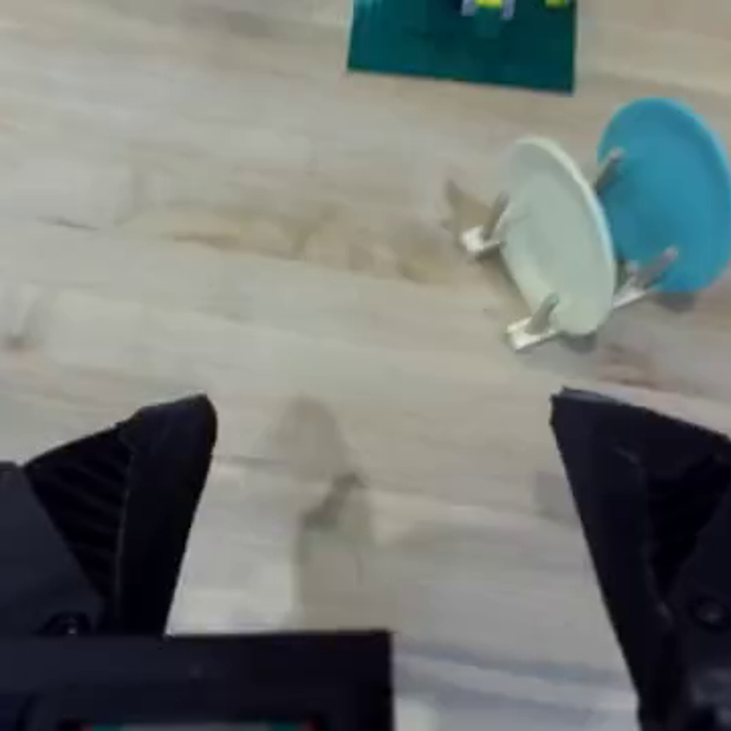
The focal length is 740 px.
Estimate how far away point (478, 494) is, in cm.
44.7
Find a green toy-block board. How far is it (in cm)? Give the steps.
Location: (417, 39)
Endpoints: (352, 32), (573, 48)
Size in pixels = √((573 - 352)² + (48 - 32)²) = 222 px
True size ≈ 15.7 cm
Distance = focal length · true size / size in pixels = 740 · 15.7 / 222 = 52.3 cm
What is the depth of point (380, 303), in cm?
47.6
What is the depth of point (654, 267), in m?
0.428
